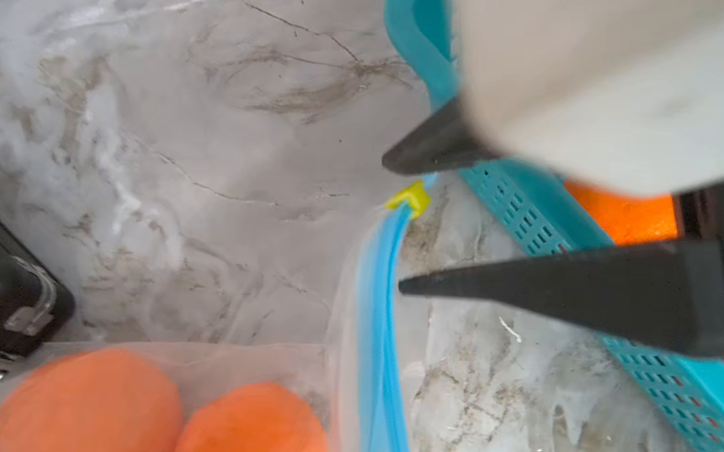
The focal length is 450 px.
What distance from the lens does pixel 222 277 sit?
0.896 ft

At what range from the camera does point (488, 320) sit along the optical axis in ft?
0.861

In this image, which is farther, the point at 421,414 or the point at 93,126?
the point at 93,126

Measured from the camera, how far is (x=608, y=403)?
247mm

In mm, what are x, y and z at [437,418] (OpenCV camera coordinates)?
(43, 103, 243)

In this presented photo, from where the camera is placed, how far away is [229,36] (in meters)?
0.337

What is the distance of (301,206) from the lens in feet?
0.950

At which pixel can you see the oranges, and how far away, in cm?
[81, 435], 19.2 cm

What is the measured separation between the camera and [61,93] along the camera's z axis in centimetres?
32.1

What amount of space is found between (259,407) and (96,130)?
0.711 feet

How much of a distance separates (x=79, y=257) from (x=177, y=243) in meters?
0.060

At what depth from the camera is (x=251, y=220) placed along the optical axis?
0.286 meters

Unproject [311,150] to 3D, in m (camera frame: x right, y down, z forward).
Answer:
(-0.034, -0.045, 0.303)

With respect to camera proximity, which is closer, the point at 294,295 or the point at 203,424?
the point at 203,424

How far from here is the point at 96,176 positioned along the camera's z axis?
0.978 ft

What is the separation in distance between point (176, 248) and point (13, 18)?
22.0 centimetres

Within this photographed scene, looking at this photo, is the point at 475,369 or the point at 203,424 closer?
the point at 203,424

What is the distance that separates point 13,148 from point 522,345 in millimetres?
348
